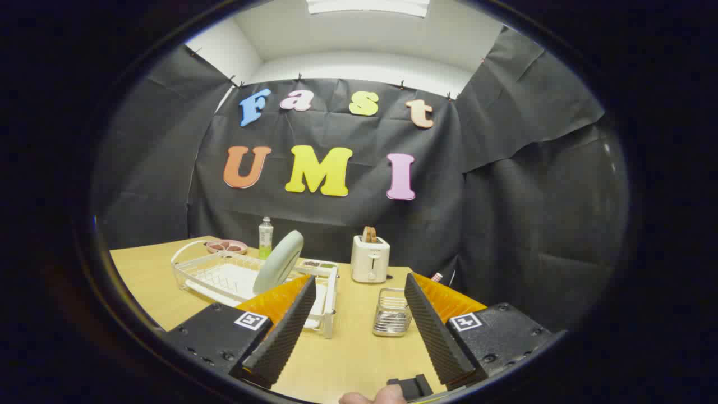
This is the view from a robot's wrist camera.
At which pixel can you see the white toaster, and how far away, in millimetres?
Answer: (369, 258), 589 millimeters
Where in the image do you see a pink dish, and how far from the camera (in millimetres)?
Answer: (226, 246), 646 millimeters
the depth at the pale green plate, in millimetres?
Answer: 300 millimeters
